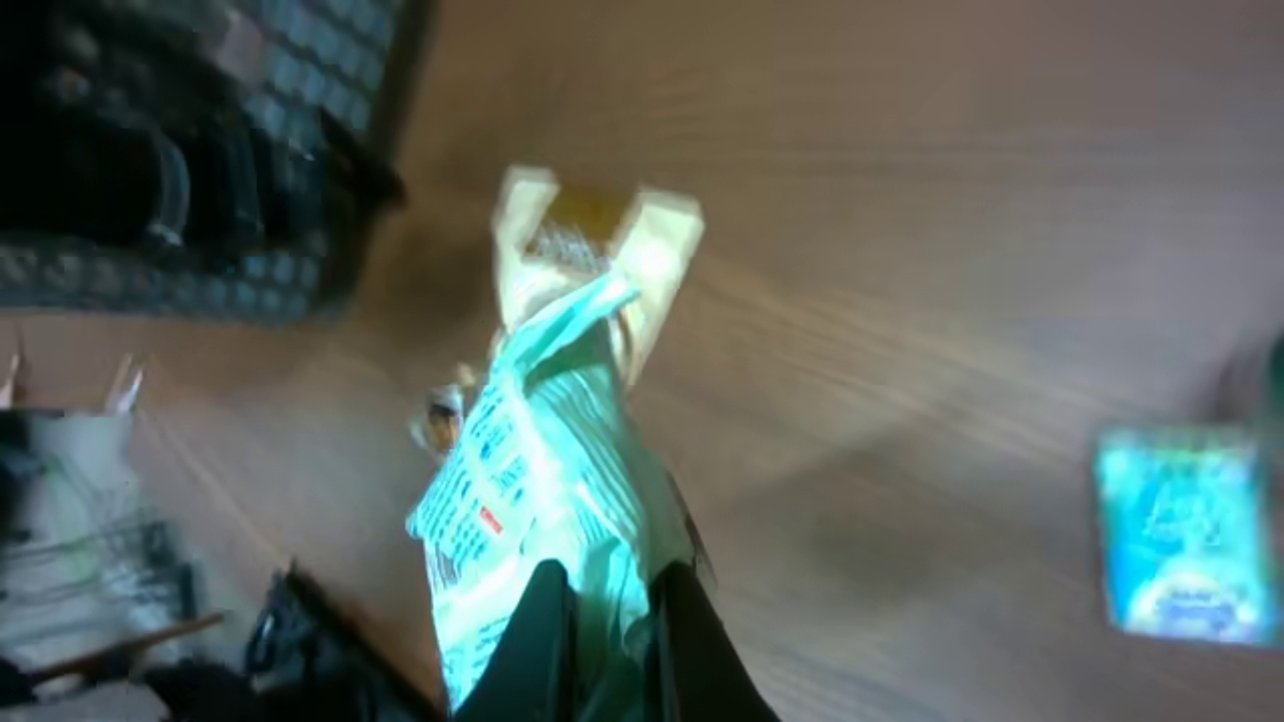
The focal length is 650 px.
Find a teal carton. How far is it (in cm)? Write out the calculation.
Location: (1184, 540)
Edges: (1173, 426), (1195, 638)
Span in the image = √((1195 − 1173)² + (638 − 426)²) = 213 px
Physical span ≈ 8.8 cm
Depth = focal length × physical span ÷ span in the image = 650 × 8.8 ÷ 213 = 26.9 cm
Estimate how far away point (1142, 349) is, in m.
0.293
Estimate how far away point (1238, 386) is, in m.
0.274
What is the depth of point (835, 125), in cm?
38.3
